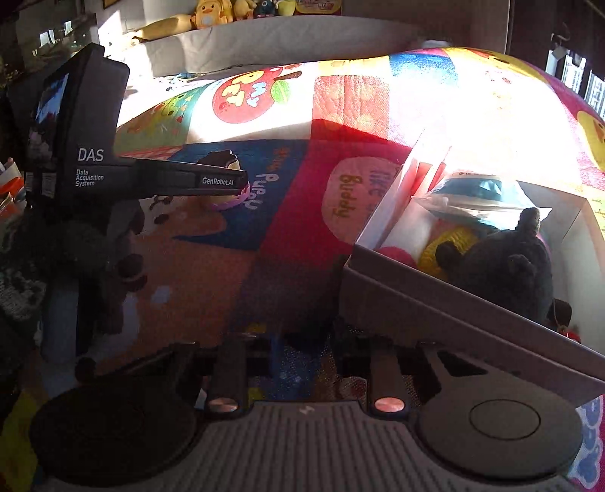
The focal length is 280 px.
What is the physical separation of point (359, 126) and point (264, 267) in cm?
22.7

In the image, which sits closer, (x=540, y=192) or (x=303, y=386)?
(x=303, y=386)

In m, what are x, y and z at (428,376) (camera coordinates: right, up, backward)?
(0.035, -0.035, -0.070)

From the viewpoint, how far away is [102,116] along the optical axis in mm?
114

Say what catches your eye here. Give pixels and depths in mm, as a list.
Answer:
- open white box (434,302): 125 mm
- black plush (503,265): 126 mm

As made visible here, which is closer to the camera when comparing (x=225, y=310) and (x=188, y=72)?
(x=225, y=310)

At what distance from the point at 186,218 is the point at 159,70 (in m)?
1.81

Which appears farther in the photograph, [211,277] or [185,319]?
[211,277]

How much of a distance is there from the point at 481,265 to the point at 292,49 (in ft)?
4.69

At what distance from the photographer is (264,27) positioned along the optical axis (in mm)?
1081

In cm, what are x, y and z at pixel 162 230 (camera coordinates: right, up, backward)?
(-14.0, 2.4, -24.9)

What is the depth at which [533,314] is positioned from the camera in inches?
4.24

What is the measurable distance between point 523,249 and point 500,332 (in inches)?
2.19

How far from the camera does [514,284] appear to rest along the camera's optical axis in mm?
118

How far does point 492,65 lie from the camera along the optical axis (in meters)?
0.30

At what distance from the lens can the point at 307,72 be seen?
1.102 feet

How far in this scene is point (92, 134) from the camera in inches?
4.40

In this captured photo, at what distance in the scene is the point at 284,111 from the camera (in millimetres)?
346
